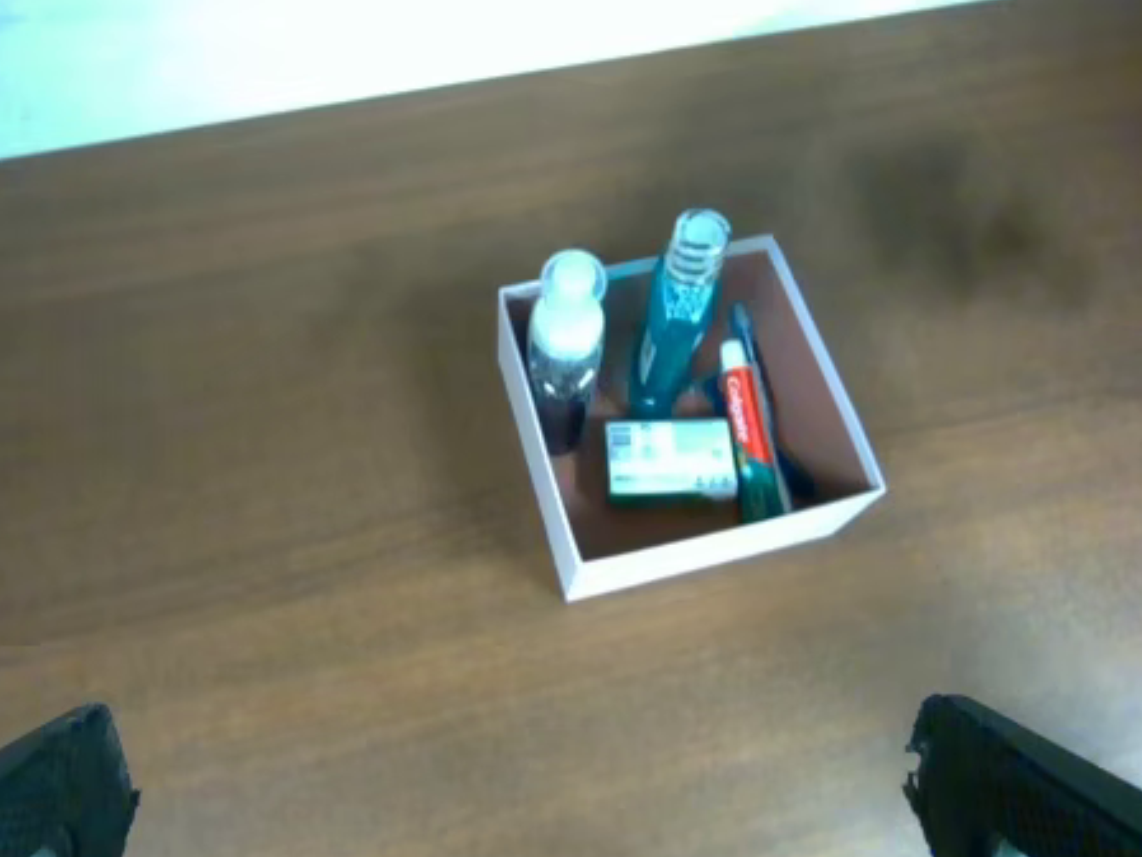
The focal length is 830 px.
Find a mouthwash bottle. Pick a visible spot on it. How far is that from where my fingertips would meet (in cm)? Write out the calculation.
Where the fingertips would meet: at (522, 746), depth ≈ 9.5 cm
Mouthwash bottle: at (685, 291), depth ≈ 47.7 cm
Forward = object depth - fingertip depth = 47.7 - 9.5 = 38.2 cm
Right of the fingertips ≈ 9.0 cm
Down from the fingertips ≈ -12.8 cm
Total distance = sqrt(forward^2 + right^2 + down^2) = sqrt(38.2^2 + 9.0^2 + (-12.8)^2) = 41.3 cm
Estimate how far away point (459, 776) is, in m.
0.51
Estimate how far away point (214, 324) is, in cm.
62.3
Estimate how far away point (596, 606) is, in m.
0.55
